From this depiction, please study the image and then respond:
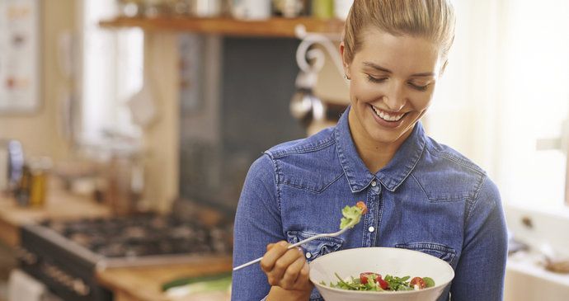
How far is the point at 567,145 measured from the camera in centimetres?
204

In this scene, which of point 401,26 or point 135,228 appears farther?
point 135,228

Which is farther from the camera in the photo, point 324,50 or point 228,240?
point 228,240

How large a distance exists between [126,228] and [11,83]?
2.17 metres

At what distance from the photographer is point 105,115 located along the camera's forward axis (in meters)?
5.39

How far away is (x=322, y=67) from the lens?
9.20ft

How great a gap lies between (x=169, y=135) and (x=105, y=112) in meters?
1.41

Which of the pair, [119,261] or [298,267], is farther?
[119,261]

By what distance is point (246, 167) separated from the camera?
3.55 m

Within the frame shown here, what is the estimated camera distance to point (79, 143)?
17.3 feet

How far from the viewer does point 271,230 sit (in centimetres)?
130

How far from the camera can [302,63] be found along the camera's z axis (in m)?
2.72

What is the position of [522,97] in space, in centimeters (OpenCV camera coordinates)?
(64, -14, 233)

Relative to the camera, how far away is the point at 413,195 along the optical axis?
130 cm

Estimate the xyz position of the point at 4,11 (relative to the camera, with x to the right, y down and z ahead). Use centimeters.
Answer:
(-176, -87, 540)

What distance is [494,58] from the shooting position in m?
2.35

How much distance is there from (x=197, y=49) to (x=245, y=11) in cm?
95

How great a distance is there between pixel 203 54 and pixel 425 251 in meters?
2.61

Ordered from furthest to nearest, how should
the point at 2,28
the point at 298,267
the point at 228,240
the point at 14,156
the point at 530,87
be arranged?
1. the point at 2,28
2. the point at 14,156
3. the point at 228,240
4. the point at 530,87
5. the point at 298,267

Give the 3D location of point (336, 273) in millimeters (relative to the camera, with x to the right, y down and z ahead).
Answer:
(73, 175, 1223)

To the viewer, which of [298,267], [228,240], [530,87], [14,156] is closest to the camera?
[298,267]

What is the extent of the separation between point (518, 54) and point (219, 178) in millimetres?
1741

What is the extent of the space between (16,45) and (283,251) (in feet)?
15.4
